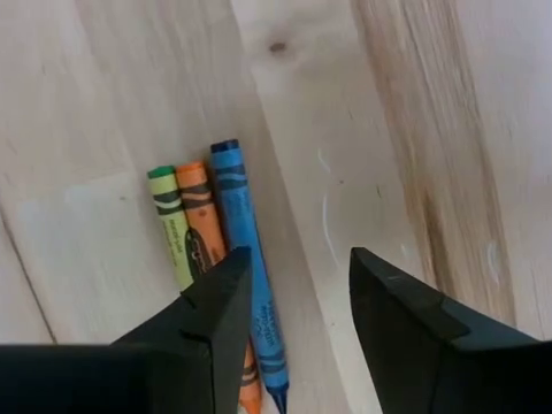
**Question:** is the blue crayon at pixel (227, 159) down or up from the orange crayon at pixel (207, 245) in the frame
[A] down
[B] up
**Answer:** [B]

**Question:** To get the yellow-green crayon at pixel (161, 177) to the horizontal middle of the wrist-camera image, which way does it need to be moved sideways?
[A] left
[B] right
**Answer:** [B]

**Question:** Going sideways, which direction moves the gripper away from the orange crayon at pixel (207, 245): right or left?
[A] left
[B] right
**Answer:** [B]

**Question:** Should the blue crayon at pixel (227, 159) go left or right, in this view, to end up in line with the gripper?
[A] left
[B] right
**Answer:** [B]

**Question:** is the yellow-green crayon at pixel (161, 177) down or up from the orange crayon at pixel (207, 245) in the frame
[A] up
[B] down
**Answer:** [A]

